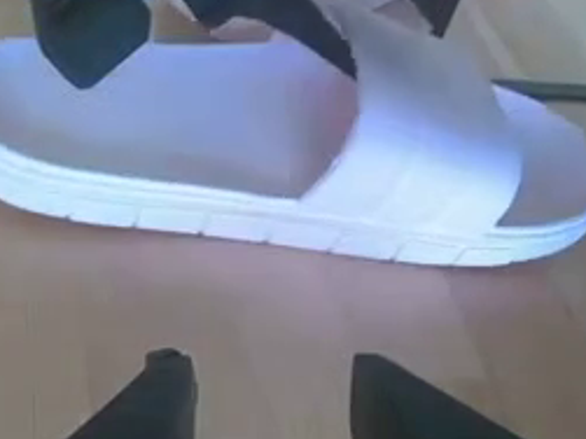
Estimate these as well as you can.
From where the picture was taken, point (356, 164) is about 271 mm away.
Of the pair point (117, 328) and point (416, 248), the one farther out is point (416, 248).
From the lens, point (325, 204) is about 278 mm away.
